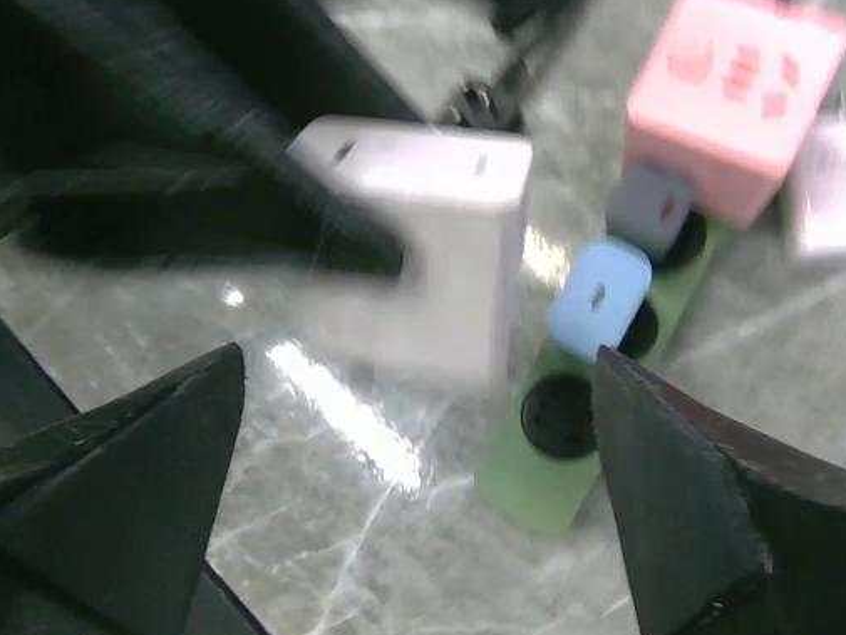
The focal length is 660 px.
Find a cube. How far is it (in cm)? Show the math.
Pixel: (744, 62)
Edge pixels: (651, 53), (807, 131)
Size in the image = sqrt((807 - 651)**2 + (131 - 53)**2) = 174 px
Physical size ~ 6.0 cm
Distance from the camera = focal length * physical size / size in the image = 660 * 6.0 / 174 = 22.8 cm
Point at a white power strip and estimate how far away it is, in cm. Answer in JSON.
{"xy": [449, 191], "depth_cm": 13.5}
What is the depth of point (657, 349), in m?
0.282
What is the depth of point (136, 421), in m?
0.099
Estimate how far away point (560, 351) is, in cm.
28.5
